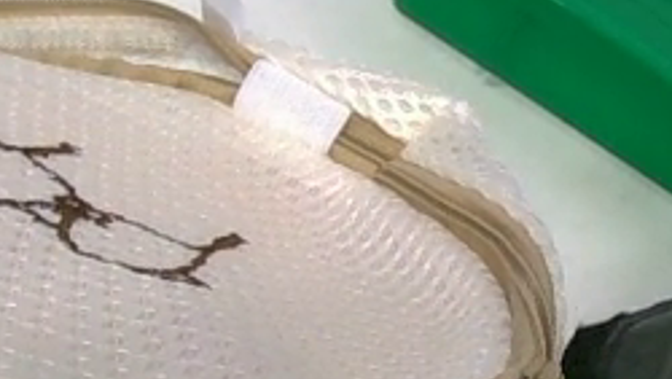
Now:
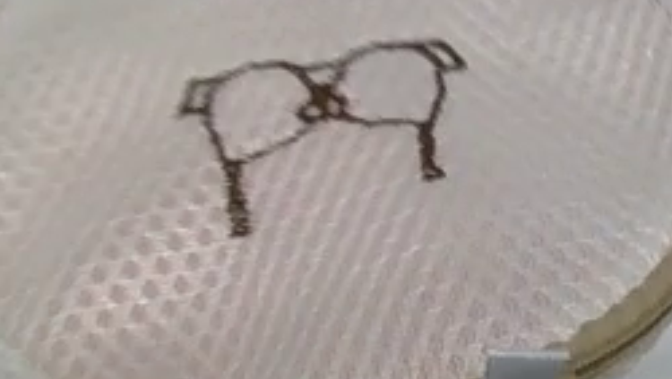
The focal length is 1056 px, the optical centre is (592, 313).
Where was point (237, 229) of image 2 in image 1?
out of view
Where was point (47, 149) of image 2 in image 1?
out of view
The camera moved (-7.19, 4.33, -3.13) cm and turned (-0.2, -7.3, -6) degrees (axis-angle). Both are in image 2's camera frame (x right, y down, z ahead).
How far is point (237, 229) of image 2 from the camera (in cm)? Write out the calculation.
Match in image 1: out of view, so can't triangulate
Depth by eye ≈ 17.8 cm
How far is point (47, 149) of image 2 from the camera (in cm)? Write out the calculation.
Match in image 1: out of view, so can't triangulate
Depth by eye ≈ 18.3 cm
